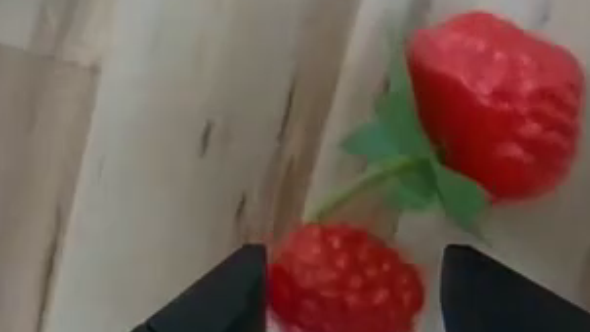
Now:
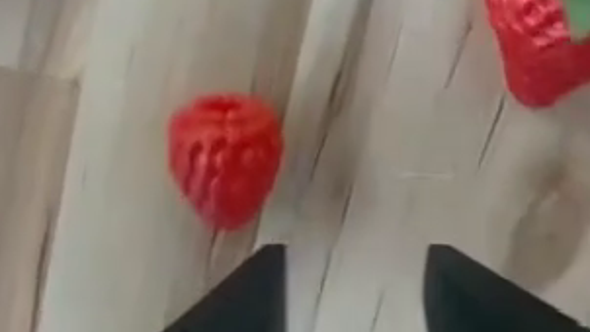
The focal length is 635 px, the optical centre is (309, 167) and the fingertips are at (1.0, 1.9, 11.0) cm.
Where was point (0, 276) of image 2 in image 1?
[3, 282]
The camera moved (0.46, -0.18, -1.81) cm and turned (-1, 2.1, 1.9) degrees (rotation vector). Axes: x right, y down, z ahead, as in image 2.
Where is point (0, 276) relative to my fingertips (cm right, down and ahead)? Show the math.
Same point in image 1: (3, 282)
Lens distortion: small
With the camera's turn undone = (3, 282) rotated by (1, -2.1, -1.9) degrees = (-21, 283)
Parallax in x = -21 - 0 = -21 px
Pixels from centre = -21 - 309 = -330 px
Depth = (focal length * move right - pixels from centre * move ahead) / parallax = (635 * 0.46 - (-330) * (-1.81)) / (-21) = (292.1 - 597.3) / (-21) = -305.2 / (-21) = 14.5 cm
Right of the camera = (x - centre x) * depth / focal length = (0 - 309) * 14.5 / 635 = -7.1 cm
Down from the camera = (y - centre y) * depth / focal length = (276 - 167) * 14.5 / 635 = 2.5 cm
Offset = (right, down, depth) - fingertips = (-7.1, 2.5, 14.5) - (1.0, 1.9, 11.0) = (-8.1, 0.6, 3.5) cm
Between the fingers? no
